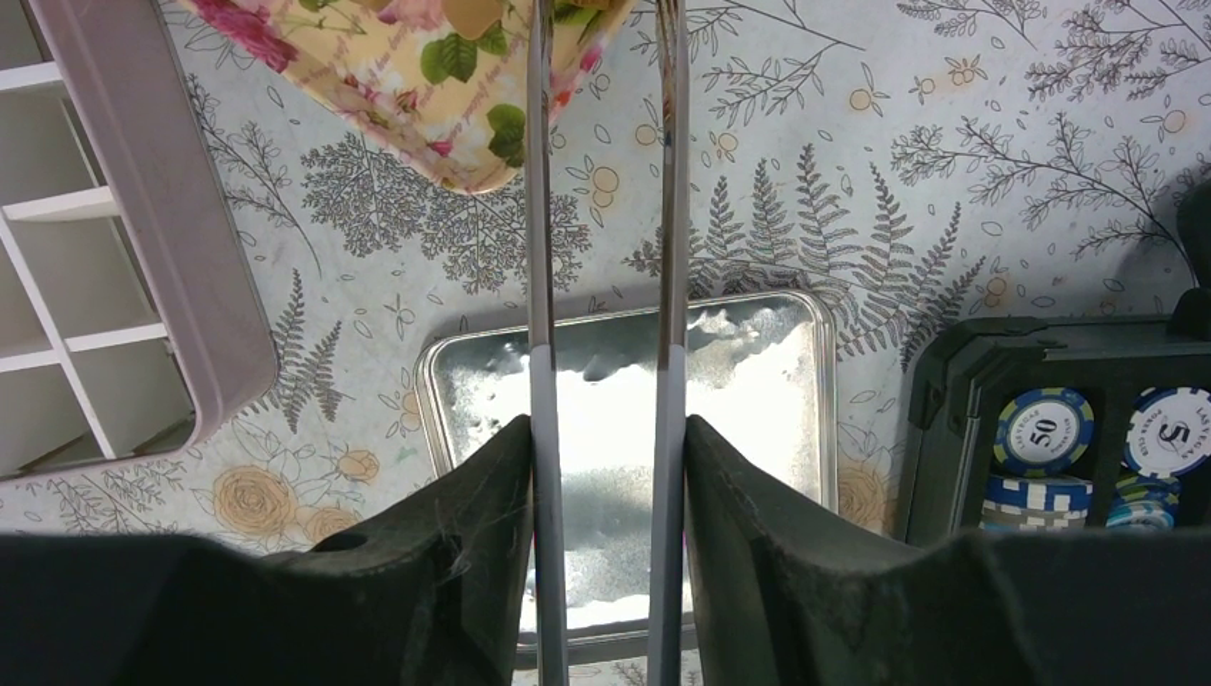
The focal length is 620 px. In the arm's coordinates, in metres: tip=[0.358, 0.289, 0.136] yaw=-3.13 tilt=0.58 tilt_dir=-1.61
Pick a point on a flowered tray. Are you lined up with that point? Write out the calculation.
Flowered tray: at (410, 65)
Spot straight below the gripper: (602, 306)
Gap right in the image ≈ -0.073 m
Gap up in the image ≈ 0.098 m
Image right, in the arm's axes = (cos(yaw), sin(yaw)) = (cos(-3.13), sin(-3.13)) = (-1.000, -0.012)
Image up, in the arm's axes = (-sin(yaw), cos(yaw)) = (0.012, -1.000)
Move = gap right * image right + gap up * image up = -0.073 * (-1.000, -0.012) + 0.098 * (0.012, -1.000) = (0.074, -0.097) m
Target = tip + move = (0.358, 0.289) + (0.074, -0.097) = (0.432, 0.192) m
Length of the move = sqrt(0.074^2 + (-0.097)^2) = 0.122 m
Lined up (within 0.02 m)? 0.122 >= 0.02, so no
